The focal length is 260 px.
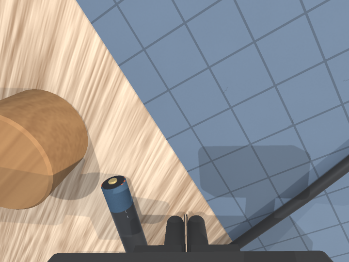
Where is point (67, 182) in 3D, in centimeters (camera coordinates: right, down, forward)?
(-6.6, 3.2, 16.3)

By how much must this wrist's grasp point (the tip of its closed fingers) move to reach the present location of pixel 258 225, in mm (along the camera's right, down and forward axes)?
(41, -1, 3)

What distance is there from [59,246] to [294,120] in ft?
0.575

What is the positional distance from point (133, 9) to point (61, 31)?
37mm

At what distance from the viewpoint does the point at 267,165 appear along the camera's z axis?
13.8 centimetres

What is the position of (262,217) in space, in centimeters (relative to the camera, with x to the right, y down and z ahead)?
(5.1, 5.0, 15.2)

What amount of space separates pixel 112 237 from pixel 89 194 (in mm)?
36

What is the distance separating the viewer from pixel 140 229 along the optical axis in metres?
0.159

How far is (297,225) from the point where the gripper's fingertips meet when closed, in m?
0.064

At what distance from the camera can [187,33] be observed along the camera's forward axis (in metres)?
0.117

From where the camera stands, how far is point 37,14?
124 mm

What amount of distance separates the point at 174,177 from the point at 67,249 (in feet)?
0.339

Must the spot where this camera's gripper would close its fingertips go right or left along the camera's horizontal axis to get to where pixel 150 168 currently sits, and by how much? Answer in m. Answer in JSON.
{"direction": "left", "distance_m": 0.020}

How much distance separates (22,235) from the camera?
0.619 feet

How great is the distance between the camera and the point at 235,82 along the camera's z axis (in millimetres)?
123

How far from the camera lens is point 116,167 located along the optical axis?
0.153m

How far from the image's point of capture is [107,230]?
0.573 feet

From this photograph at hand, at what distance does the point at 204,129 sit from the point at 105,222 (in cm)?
9.3

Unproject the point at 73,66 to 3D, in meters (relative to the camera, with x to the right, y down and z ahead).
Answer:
(-0.051, -0.032, 0.132)

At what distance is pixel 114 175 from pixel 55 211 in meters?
0.055

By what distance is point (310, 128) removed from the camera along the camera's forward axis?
4.98 inches
